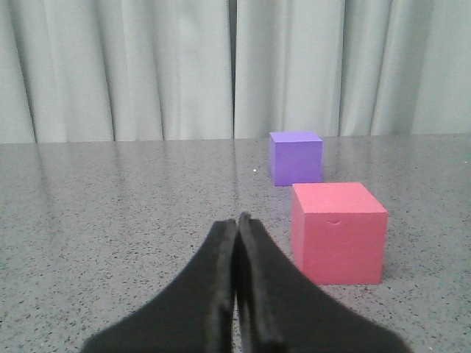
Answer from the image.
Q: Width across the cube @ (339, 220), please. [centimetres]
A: About 7.5 cm across.
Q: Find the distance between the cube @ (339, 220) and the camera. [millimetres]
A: It's roughly 260 mm from the lens.
